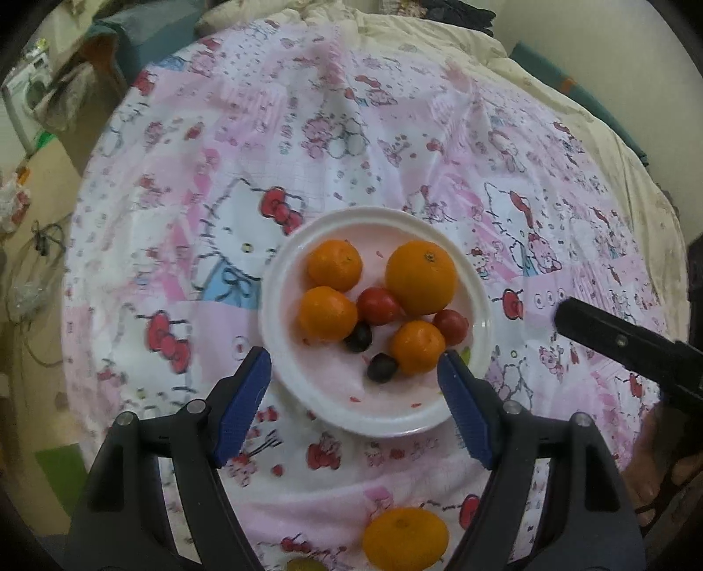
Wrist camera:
How far into the scene is the spot at column 251, row 338, counting from the camera (m)? No need to be exact. Format: JSON
=> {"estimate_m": 0.19}
What is the depth value of the white plate located at column 374, row 421 (m)? No need to be exact. Format: JSON
=> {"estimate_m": 0.17}
Tell me the distance from the camera to the spot at column 152, row 410. Report lengths in m. No need to be exact. Format: JSON
=> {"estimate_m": 0.14}
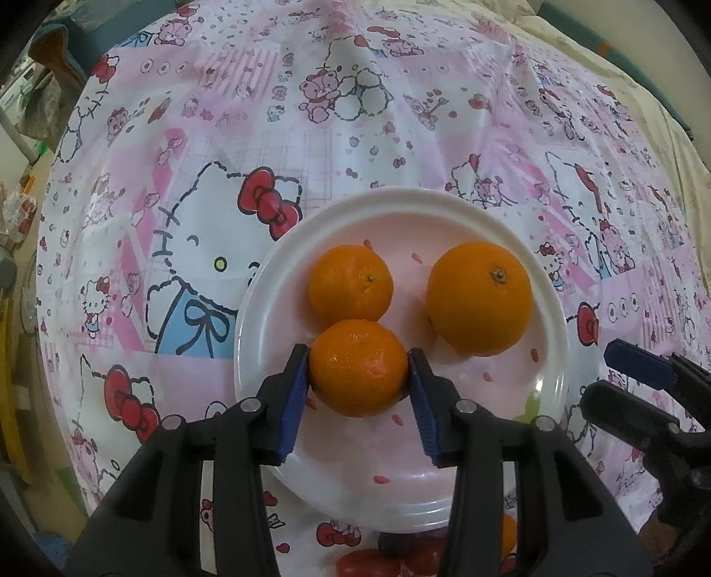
How far into the scene is the white plate located at column 551, row 337, counting from the camera (m)? No need to be exact. Format: JSON
=> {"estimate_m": 0.14}
What is the depth value of the spot at column 368, row 140 (m)? No need to be exact. Format: JSON
=> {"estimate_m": 0.19}
Tell me the distance from the camera to the spot at column 469, row 255. Report lengths in m. No need to be exact. Format: JSON
=> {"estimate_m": 0.13}
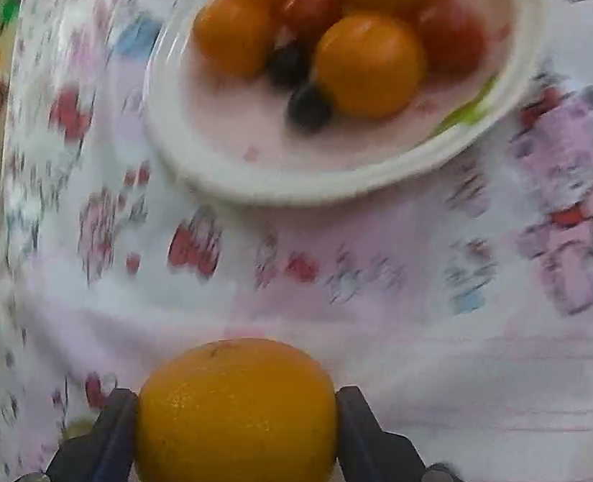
How far into the scene is the pink cartoon-print cloth located at column 505, row 325, counting from the camera (m)? No need to be exact. Format: JSON
=> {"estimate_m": 0.13}
What is the depth value of the spot at column 385, row 290 (m)? No need to be exact. Format: JSON
=> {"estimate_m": 0.16}
Tell me the distance from the camera to the spot at column 136, row 306. Report lengths in m. No need to be exact. Format: JSON
=> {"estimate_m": 0.20}
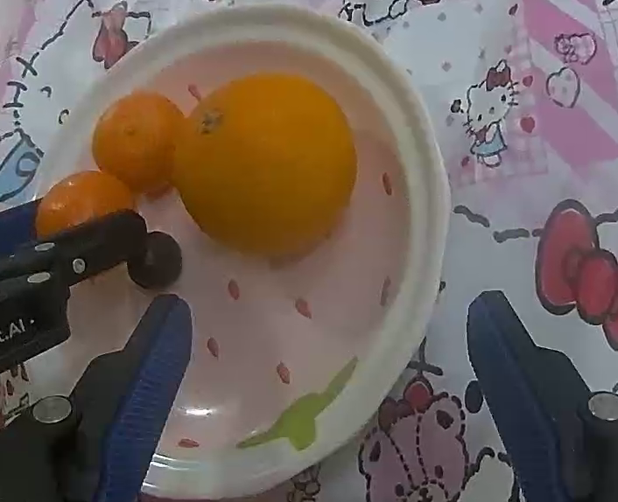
How far into the scene is the spot at column 601, row 59, counting from the camera (m)? No need to be exact. Format: JSON
=> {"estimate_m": 0.14}
What is the depth value of the spot at column 172, row 422 (m)? No need to be exact. Format: JSON
=> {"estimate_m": 0.20}
Tell me the distance from the camera to the plate located at column 411, row 143. Report lengths in m. No need to be exact. Format: JSON
=> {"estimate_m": 0.17}
